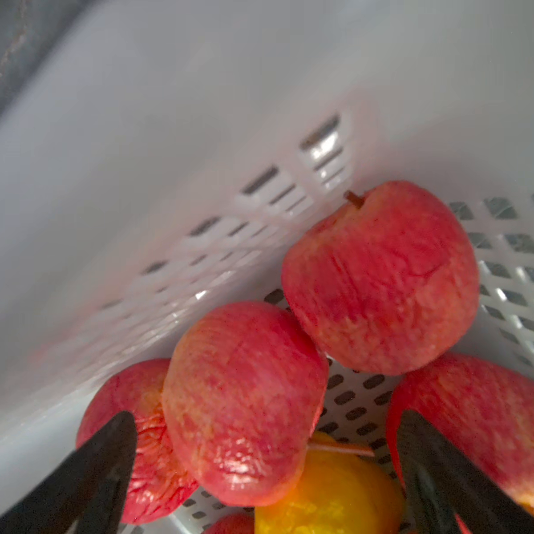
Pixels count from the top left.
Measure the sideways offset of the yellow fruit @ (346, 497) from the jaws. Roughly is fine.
Right: 3 cm

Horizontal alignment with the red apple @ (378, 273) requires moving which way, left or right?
Right

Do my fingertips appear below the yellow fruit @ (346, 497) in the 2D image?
No

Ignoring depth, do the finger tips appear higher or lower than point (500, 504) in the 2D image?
Higher

